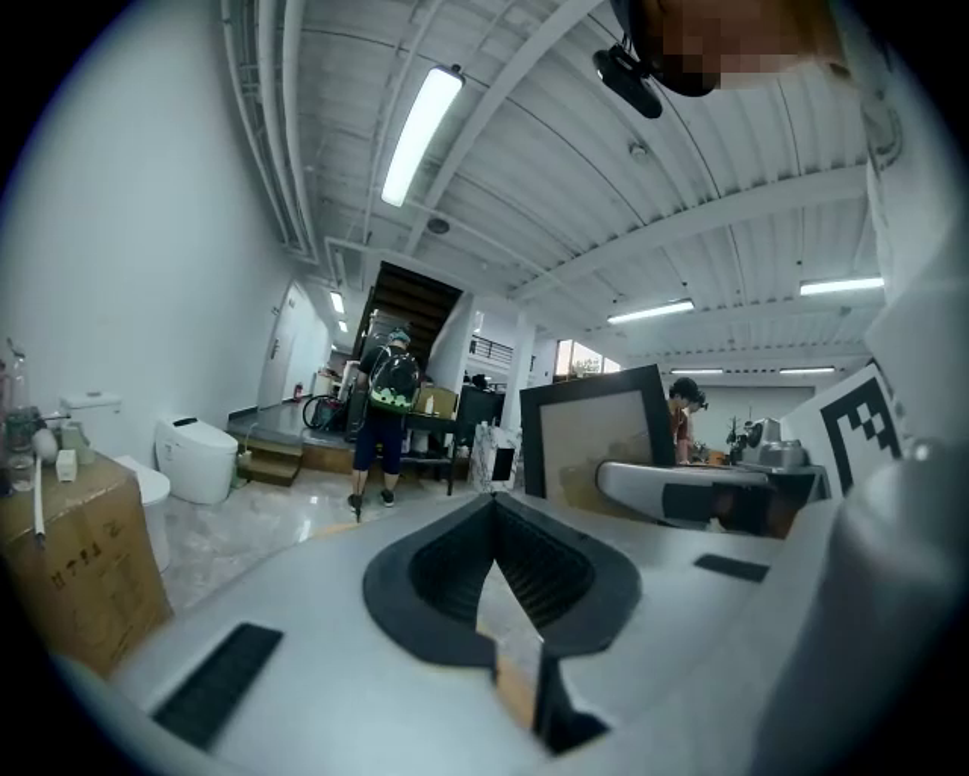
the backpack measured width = 1.1 ft
